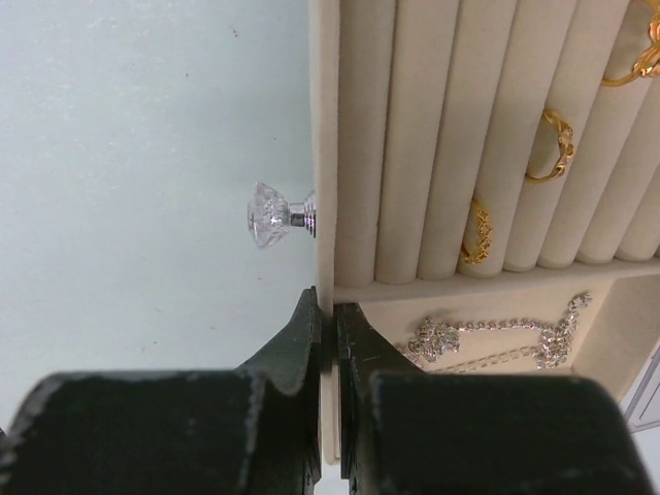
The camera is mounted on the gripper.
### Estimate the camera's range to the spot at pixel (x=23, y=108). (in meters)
0.151 meters

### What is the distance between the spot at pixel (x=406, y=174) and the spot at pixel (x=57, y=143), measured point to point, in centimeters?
13.9 centimeters

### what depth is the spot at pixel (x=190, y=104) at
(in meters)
0.162 meters

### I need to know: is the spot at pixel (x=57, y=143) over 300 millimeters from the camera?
no

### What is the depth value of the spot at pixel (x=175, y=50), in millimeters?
151 millimeters

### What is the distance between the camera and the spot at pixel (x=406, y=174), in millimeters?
150 millimeters

